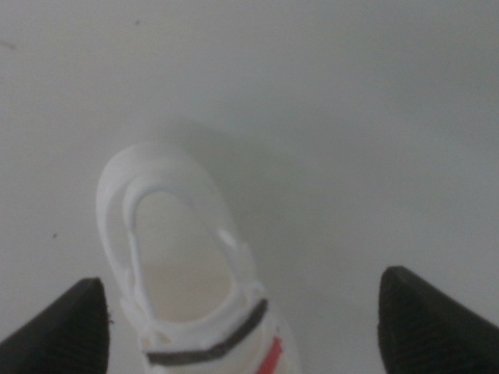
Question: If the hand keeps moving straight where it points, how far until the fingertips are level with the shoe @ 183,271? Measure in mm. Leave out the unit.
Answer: 67

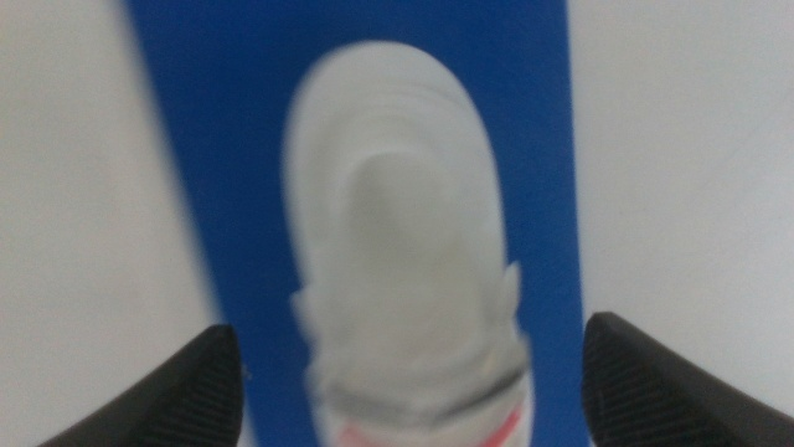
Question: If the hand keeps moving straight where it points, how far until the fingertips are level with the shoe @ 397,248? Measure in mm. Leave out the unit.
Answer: 40

